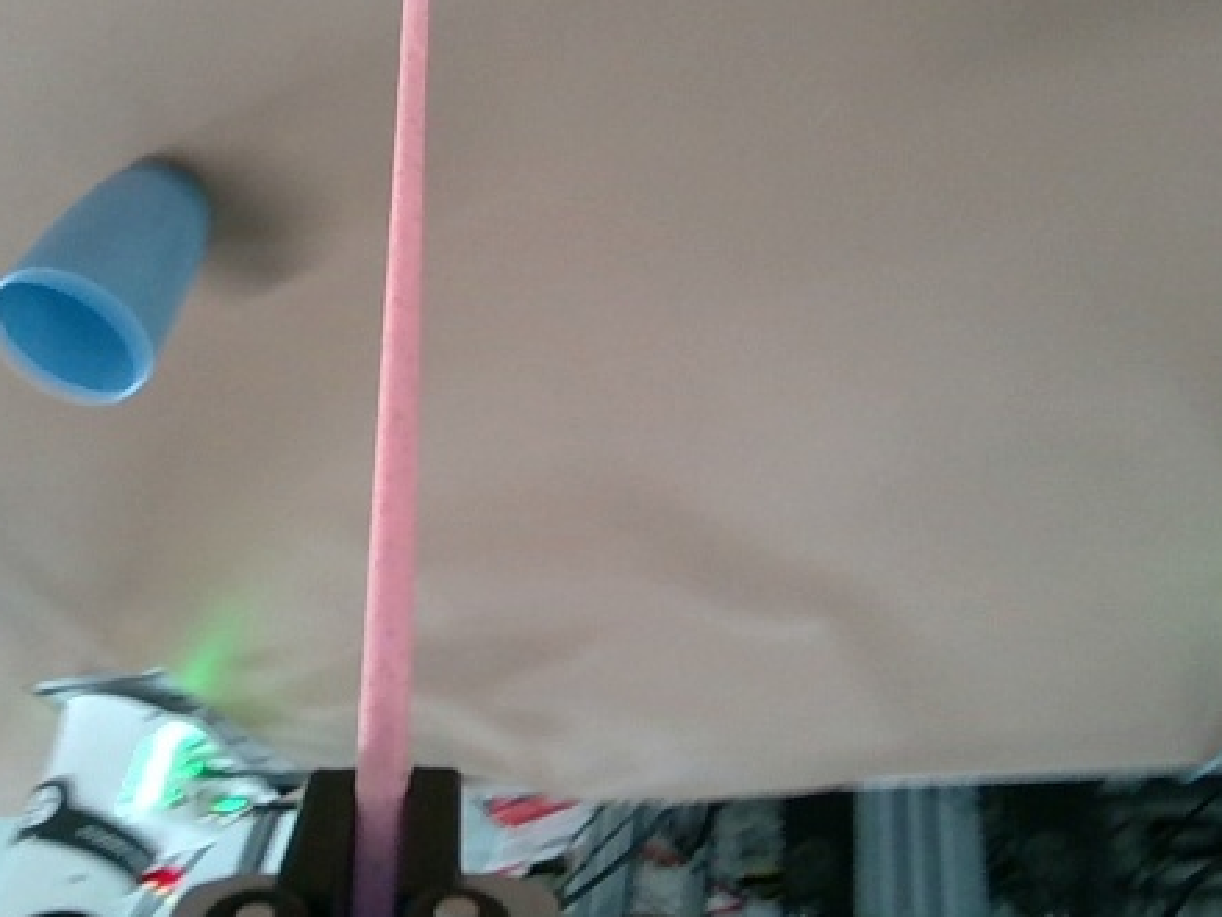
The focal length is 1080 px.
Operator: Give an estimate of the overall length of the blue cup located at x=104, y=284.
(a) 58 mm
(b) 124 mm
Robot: b
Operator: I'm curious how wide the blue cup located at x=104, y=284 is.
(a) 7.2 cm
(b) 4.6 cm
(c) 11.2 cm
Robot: a
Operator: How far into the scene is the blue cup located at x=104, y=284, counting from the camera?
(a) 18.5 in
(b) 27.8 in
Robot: a
